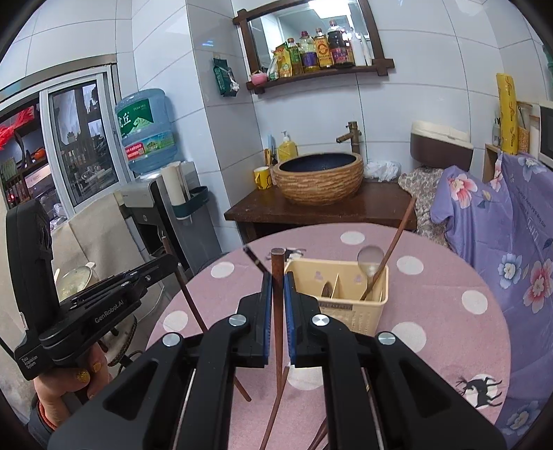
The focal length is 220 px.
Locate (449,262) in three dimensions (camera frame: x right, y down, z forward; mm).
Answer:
(423, 93, 392)

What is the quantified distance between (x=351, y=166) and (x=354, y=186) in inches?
3.34

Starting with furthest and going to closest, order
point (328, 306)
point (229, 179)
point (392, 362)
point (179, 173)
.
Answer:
point (229, 179) > point (179, 173) > point (328, 306) > point (392, 362)

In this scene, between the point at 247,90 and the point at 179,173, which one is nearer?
the point at 179,173

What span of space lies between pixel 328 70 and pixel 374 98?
25.8 cm

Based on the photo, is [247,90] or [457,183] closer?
[457,183]

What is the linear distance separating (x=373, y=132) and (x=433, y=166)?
1.185 ft

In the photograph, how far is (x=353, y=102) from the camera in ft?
2.88

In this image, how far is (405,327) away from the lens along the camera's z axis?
12.04 inches

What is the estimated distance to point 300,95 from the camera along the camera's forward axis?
96.4 centimetres

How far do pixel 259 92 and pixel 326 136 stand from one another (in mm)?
442

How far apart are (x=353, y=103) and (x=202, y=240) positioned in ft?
3.37

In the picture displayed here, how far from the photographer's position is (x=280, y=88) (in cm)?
98.4

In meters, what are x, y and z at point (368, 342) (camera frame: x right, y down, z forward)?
(0.034, 0.044, 0.066)

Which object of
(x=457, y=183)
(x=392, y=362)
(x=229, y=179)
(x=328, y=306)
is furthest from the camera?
(x=229, y=179)

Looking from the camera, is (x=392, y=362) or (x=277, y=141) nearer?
(x=392, y=362)

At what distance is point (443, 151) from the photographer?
611 millimetres

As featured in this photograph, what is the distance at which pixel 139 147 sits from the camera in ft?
2.45

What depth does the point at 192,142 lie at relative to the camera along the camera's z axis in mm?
903

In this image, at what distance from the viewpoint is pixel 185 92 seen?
0.78 metres

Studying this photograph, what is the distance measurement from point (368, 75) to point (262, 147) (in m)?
0.73

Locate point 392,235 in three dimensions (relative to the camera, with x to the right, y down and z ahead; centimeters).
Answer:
(33.0, 3.1, 54.9)

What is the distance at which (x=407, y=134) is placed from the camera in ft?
2.74
